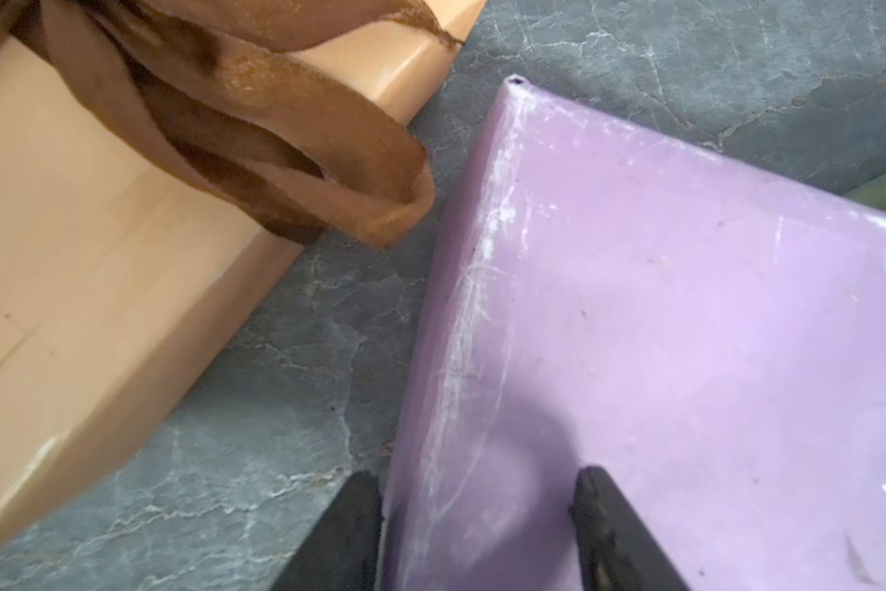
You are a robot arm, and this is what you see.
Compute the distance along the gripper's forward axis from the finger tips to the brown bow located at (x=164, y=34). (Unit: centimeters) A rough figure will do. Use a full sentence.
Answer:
Along the tool axis, the brown bow located at (x=164, y=34) sits beyond the tool tip by 5 cm.
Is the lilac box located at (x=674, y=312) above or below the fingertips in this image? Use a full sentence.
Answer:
In the image, the lilac box located at (x=674, y=312) is above the fingertips.
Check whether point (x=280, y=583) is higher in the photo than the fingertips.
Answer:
No.
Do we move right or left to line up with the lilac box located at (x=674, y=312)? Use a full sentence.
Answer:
In this image, the lilac box located at (x=674, y=312) sits on the gripper's right.
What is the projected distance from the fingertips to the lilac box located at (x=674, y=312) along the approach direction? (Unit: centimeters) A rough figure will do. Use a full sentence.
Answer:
The axial distance from the jaws to the lilac box located at (x=674, y=312) is 2 cm.
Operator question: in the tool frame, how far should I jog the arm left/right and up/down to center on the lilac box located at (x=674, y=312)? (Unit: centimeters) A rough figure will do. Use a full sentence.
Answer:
The alignment correction needed for the lilac box located at (x=674, y=312) in the gripper's frame is 5 cm to the right and 3 cm up.
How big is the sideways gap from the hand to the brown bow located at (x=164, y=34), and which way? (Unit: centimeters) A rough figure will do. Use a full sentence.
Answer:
To line the gripper up with the brown bow located at (x=164, y=34), it needs to move 7 cm to the left.
